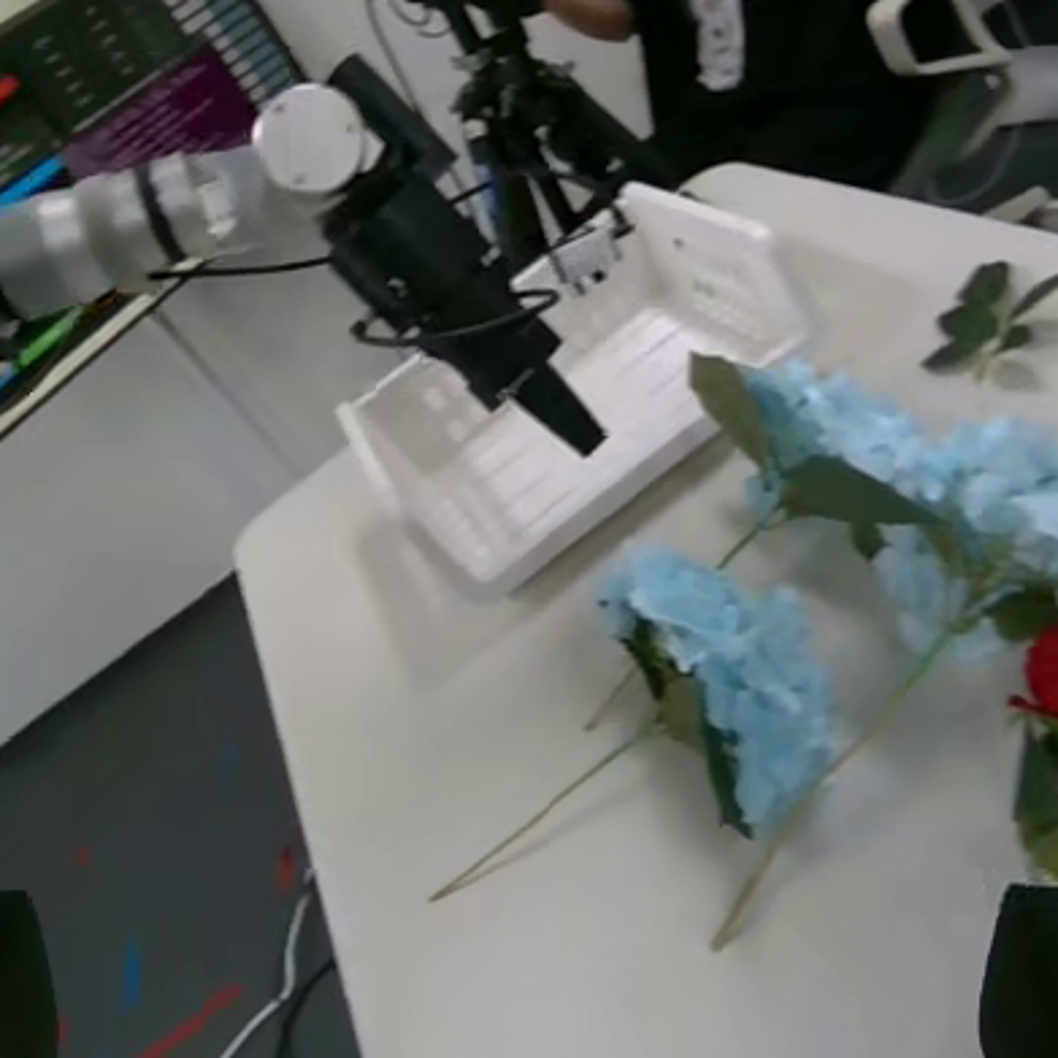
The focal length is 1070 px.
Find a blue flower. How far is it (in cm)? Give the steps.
Location: (756, 672)
Opposite edges: (655, 547), (819, 775)
Size in the image = √((819 − 655)² + (775 − 547)²) = 281 px
Actual size ≈ 14.9 cm
Depth = focal length × actual size ÷ size in the image = 1070 × 14.9 ÷ 281 = 56.7 cm
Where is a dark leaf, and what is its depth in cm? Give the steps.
Location: (721, 388)
Opposite edges: (700, 354), (764, 461)
Size in the image = √((764 − 700)² + (461 − 354)²) = 125 px
Actual size ≈ 8.7 cm
Depth = focal length × actual size ÷ size in the image = 1070 × 8.7 ÷ 125 = 74.5 cm
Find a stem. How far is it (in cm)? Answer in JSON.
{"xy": [477, 869], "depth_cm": 65.4}
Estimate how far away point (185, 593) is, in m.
2.709
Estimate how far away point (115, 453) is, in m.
2.491
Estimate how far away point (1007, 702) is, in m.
0.503
